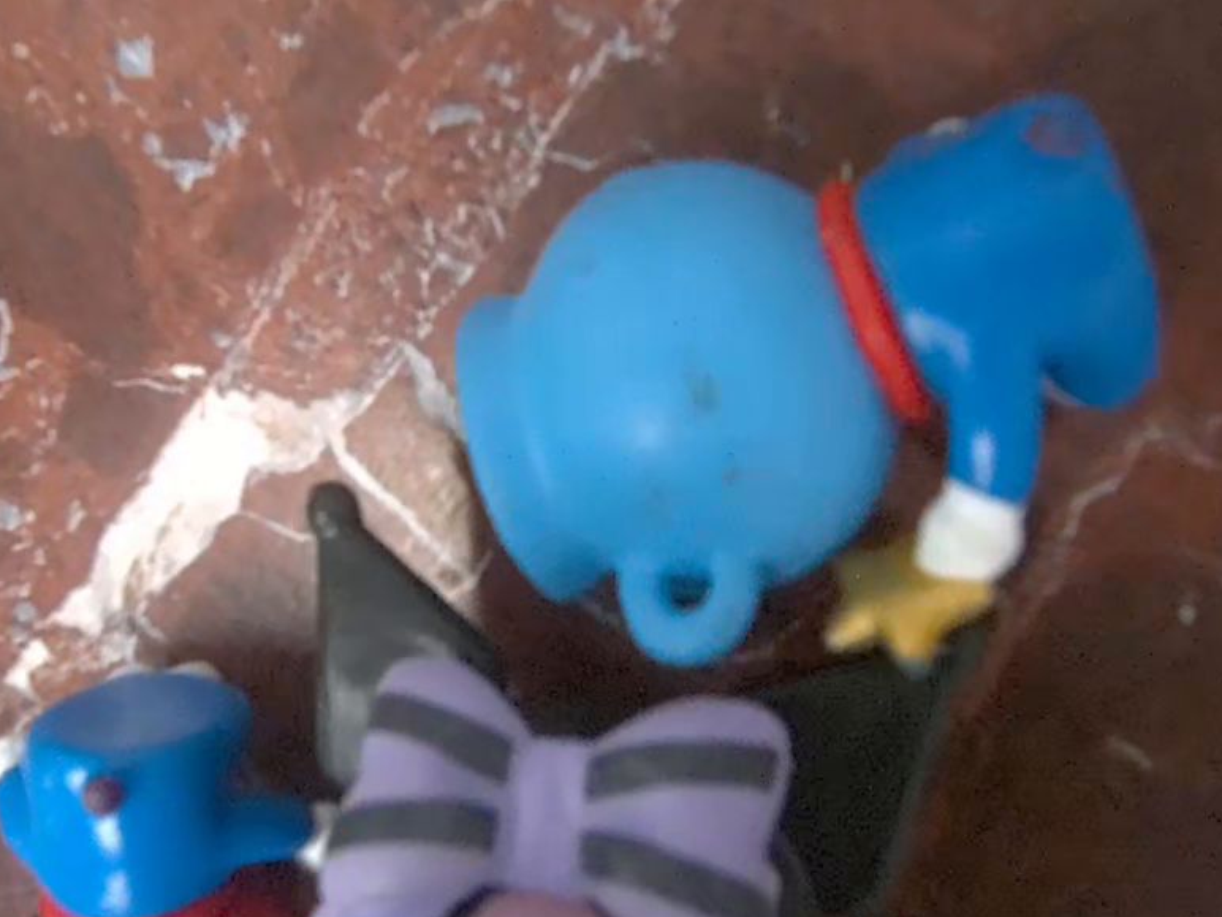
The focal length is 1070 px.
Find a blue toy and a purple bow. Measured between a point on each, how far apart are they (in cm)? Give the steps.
Blue toy: pixel (716, 353), depth ≈ 6.7 cm
Purple bow: pixel (632, 822), depth ≈ 7.0 cm
Gap across the image ≈ 2.9 cm
Depth gap = 7.0 - 6.7 = 0.3 cm
Total distance = √(gap across the image² + depth gap²) = √(2.9² + 0.3²) = 2.9 cm
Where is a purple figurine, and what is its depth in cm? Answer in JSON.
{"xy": [548, 881], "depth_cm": 7.0}
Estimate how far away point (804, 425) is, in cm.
6.8
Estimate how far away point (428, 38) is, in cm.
10.0
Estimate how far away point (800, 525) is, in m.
0.070
